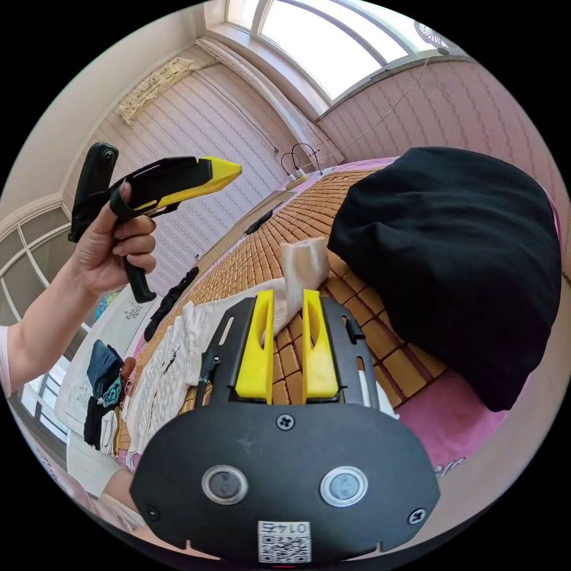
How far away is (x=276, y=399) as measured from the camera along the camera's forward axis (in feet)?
0.549

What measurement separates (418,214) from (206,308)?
0.548m

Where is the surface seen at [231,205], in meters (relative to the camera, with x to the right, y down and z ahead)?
(-0.591, -0.904, 1.573)

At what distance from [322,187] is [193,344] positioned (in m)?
0.712

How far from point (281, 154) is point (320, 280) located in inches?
69.45

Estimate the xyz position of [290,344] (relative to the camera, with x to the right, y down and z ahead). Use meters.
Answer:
(0.004, 0.068, 0.208)

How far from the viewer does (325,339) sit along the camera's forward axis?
0.257 ft

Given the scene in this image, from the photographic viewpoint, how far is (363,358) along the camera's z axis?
0.224ft

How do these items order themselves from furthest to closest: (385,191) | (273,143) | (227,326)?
(273,143) > (385,191) > (227,326)

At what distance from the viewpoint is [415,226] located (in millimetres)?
124

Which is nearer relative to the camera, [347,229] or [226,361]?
[226,361]

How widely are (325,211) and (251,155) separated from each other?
5.000ft

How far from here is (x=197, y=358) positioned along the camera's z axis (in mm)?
329

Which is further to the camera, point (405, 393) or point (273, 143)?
point (273, 143)

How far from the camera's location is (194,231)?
1.608 metres

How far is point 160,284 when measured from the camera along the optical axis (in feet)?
5.844

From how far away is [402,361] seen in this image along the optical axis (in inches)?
4.38

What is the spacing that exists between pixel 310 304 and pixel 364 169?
2.063 feet

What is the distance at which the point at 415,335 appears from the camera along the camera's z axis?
100 millimetres

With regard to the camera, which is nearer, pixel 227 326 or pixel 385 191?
pixel 227 326

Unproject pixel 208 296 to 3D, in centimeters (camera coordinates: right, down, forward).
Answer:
(-29.1, 1.9, 57.9)

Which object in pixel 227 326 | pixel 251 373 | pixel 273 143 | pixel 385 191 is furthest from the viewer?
pixel 273 143

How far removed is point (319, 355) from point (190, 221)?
197.1 centimetres
